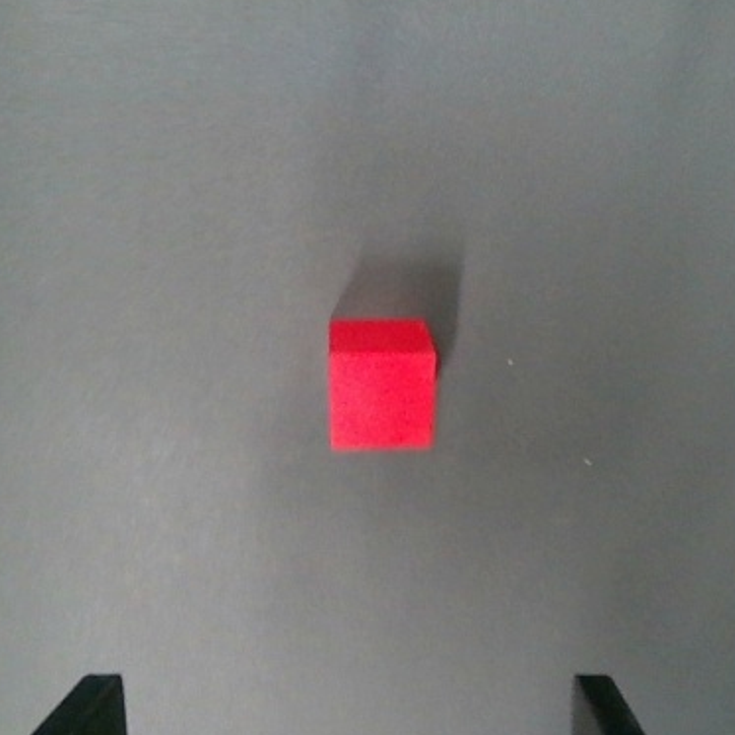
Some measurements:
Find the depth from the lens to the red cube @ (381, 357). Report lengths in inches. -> Somewhere near 9.7 in.
